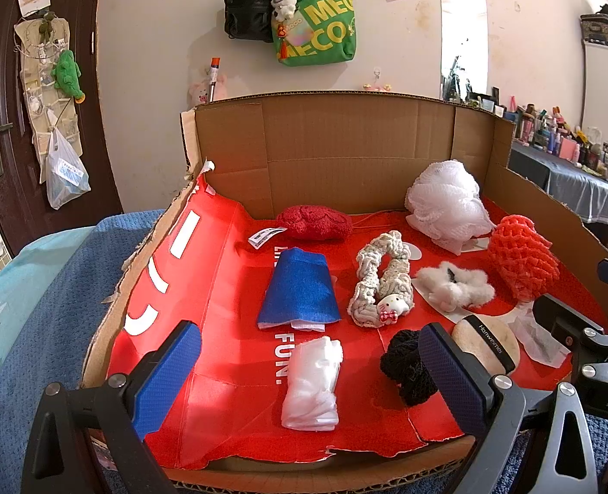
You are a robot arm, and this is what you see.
* **cardboard tray position in the image:** 354,144
* **3D dist point 278,434 to the black knitted scrunchie at 405,367:** 73 mm.
* **pixel of the folded blue cloth:** 299,293
* **pixel of the round beige powder puff:** 486,346
